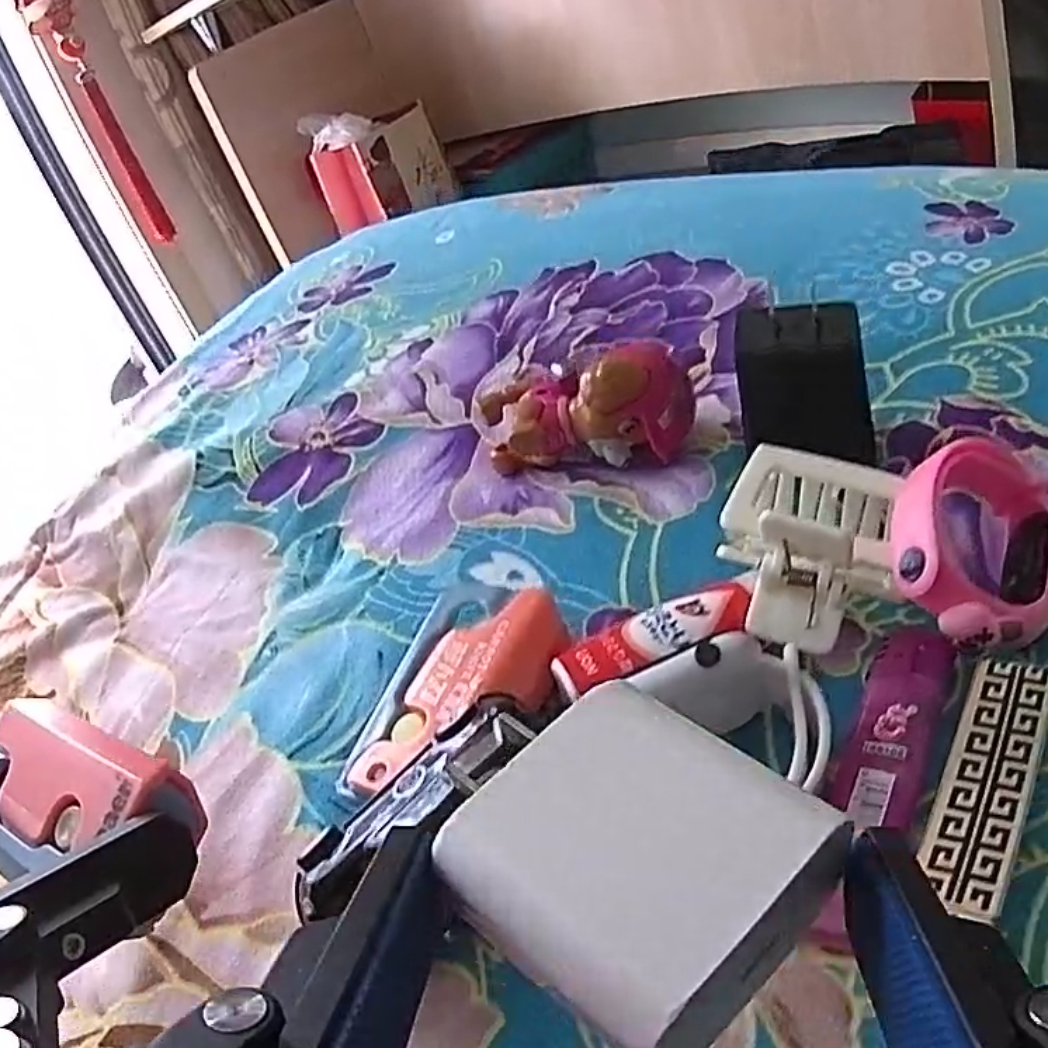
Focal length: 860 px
To make the white clip bump the white charger cube located at [637, 864] by a sideways shove, should the shove go leftward or rightward, as the camera sees it? -> leftward
Relative to the white clip, is steering to the right a move away from or toward it? -> toward
